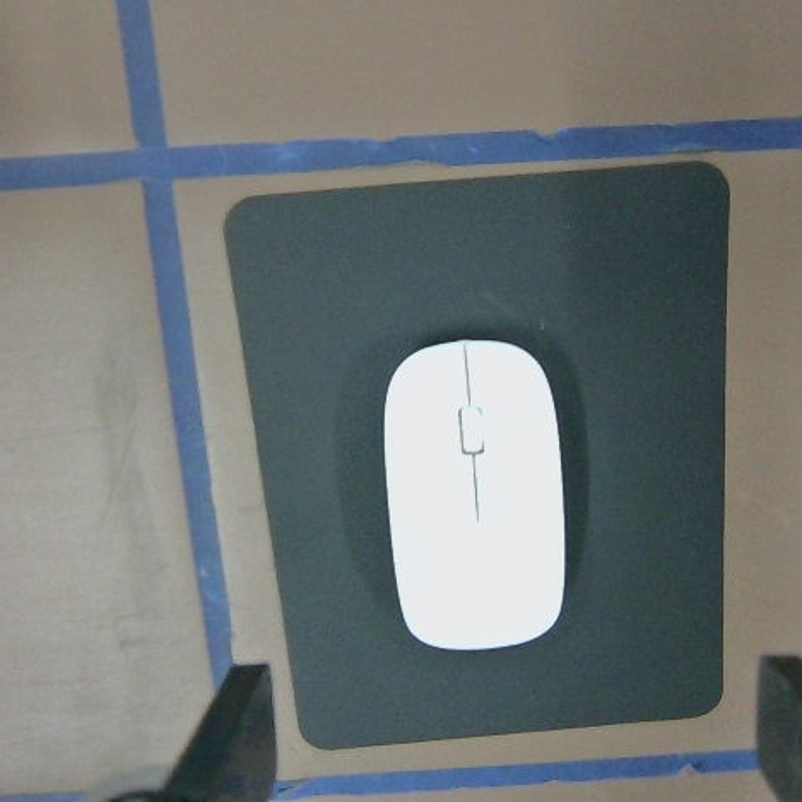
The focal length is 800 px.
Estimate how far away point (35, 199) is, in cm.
25.2
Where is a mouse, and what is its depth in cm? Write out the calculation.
Pixel: (472, 455)
Edges: (386, 500), (560, 489)
Size in the image = sqrt((560 - 386)^2 + (500 - 489)^2) = 174 px
True size: about 5.7 cm
Distance = focal length * true size / size in the image = 800 * 5.7 / 174 = 26.2 cm
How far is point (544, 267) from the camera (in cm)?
26.3
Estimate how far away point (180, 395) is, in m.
0.270
